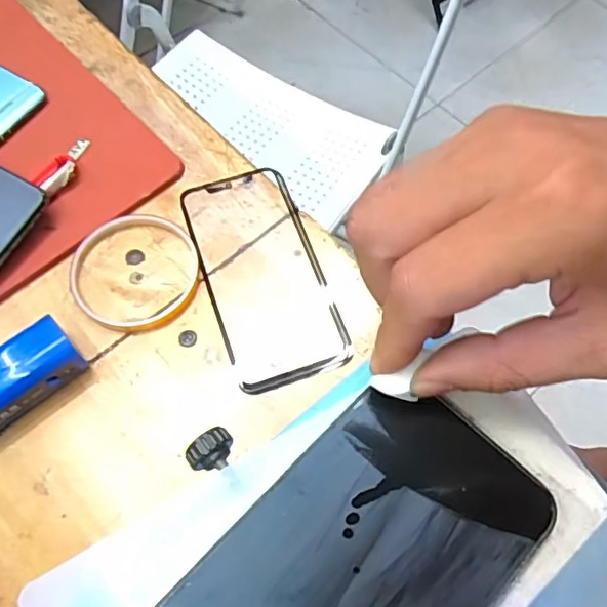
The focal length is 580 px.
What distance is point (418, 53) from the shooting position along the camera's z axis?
1391 millimetres

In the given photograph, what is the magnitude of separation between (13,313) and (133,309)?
0.245ft

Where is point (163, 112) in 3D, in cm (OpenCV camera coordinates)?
(-10.6, -14.5, 44.2)

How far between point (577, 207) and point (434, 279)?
0.04 metres

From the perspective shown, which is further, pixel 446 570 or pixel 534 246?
pixel 446 570

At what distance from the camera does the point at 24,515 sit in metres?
0.32

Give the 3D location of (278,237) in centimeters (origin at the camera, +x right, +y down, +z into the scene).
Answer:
(-1.7, -4.5, 40.0)

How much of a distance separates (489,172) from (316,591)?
0.454ft

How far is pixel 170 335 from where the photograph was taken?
0.37m

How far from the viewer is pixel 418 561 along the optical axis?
0.619ft

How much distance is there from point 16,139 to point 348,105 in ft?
3.53

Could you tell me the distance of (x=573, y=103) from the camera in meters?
1.37

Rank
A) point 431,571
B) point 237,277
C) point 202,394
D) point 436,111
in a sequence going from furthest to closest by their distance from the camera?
point 436,111, point 237,277, point 202,394, point 431,571

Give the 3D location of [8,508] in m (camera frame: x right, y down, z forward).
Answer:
(-0.162, 0.113, 0.321)

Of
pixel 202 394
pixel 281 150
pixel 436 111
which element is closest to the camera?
pixel 202 394

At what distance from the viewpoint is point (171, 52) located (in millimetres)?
845

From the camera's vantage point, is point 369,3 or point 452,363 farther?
point 369,3

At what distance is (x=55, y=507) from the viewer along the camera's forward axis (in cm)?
32.3

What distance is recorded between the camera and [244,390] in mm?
354

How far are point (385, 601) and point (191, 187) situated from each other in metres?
0.31

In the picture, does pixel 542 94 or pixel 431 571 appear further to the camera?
pixel 542 94

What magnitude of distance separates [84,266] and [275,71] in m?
1.12

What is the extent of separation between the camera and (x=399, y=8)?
4.762 feet
